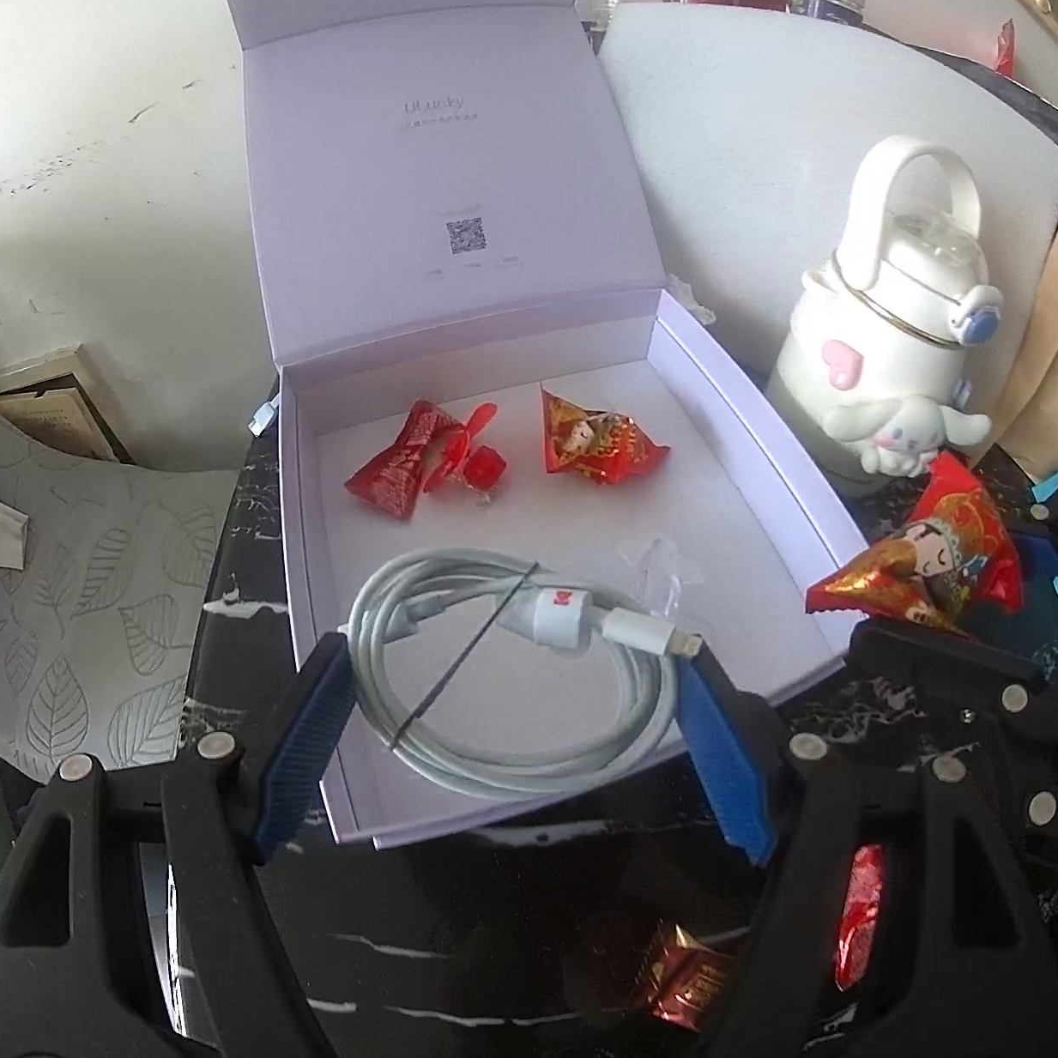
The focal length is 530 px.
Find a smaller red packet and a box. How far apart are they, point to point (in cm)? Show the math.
Smaller red packet: pixel (606, 448), depth ≈ 25.4 cm
Box: pixel (457, 246), depth ≈ 25.7 cm
Difference across the image ≈ 13.2 cm
Depth difference = 25.7 − 25.4 = 0.3 cm
Total distance = √(difference across the image² + depth difference²) = √(13.2² + 0.3²) = 13.2 cm
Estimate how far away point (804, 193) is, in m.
0.23
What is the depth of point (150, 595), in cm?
53.2
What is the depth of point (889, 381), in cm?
18.9
